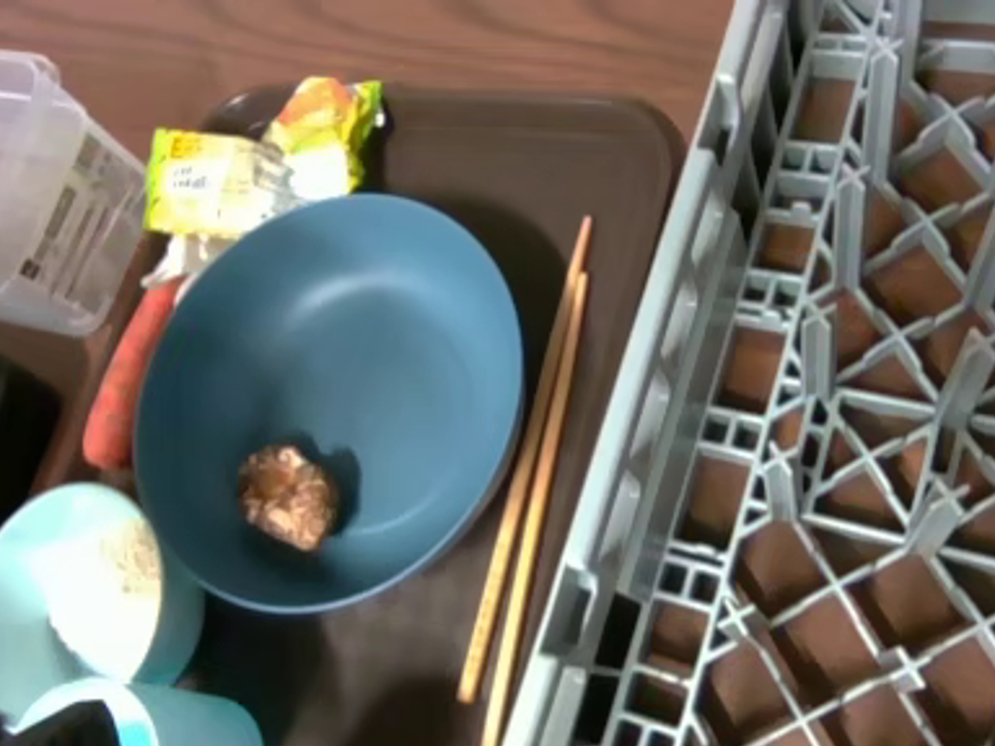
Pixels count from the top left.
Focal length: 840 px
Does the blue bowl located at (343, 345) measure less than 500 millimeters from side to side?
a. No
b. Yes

b. Yes

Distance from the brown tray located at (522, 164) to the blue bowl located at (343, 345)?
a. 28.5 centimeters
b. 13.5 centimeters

b. 13.5 centimeters

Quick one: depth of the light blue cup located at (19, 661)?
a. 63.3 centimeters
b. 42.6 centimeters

b. 42.6 centimeters

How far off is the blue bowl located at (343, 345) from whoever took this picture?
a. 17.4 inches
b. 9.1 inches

a. 17.4 inches

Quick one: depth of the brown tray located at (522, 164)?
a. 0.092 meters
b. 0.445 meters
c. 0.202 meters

b. 0.445 meters

